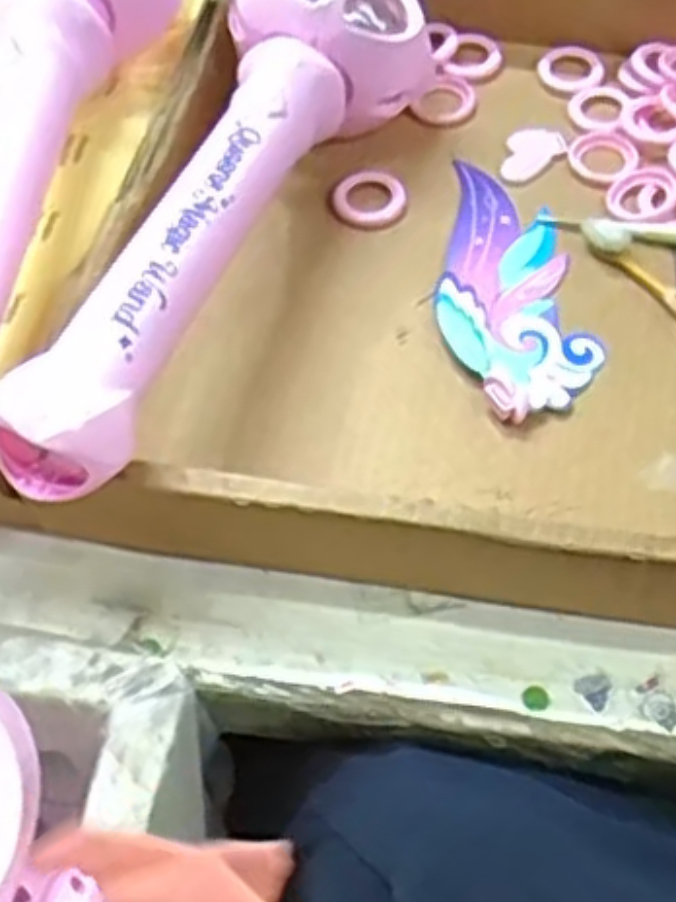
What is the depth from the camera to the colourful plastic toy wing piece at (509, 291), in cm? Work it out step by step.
Edge pixels: (458, 159), (560, 413)
Actual span across the line of sight ≈ 13.5 cm
Span in the image = √((560 − 458)² + (413 − 159)²) = 274 px
Focal length ≈ 1120 px
Distance from the camera = focal length × actual span / span in the image = 1120 × 13.5 / 274 = 55.2 cm
